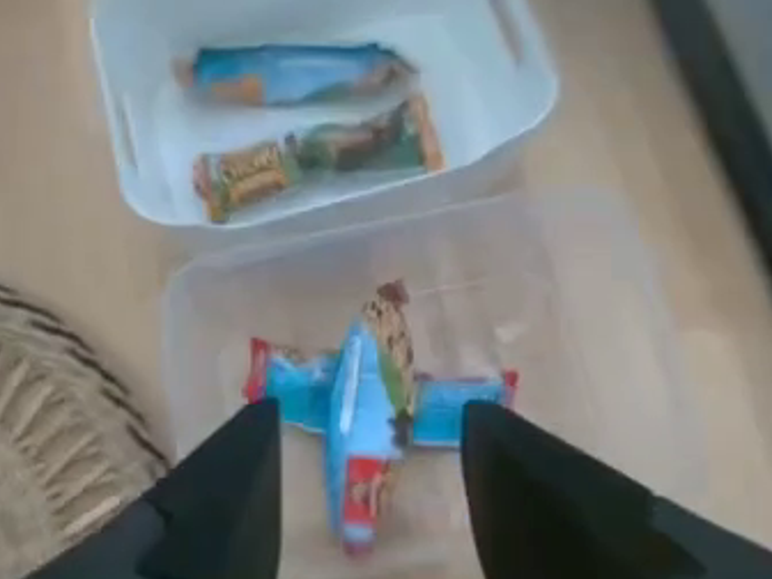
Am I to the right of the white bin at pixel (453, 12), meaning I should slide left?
no
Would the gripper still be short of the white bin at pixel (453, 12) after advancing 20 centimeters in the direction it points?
yes
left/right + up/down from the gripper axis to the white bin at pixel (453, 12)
right 6.8 centimeters / up 6.9 centimeters
